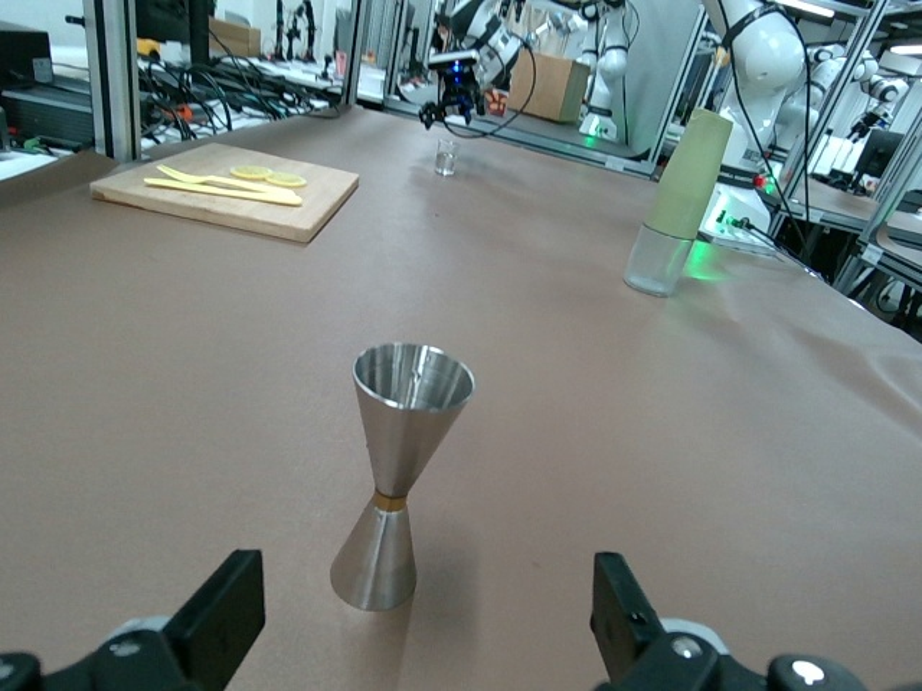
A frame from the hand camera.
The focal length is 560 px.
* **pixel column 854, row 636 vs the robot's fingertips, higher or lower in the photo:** lower
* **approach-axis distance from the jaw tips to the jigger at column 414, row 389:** 69 millimetres
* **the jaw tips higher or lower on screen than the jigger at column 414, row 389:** lower
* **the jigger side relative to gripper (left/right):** left
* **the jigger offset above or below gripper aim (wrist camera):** 41 millimetres up
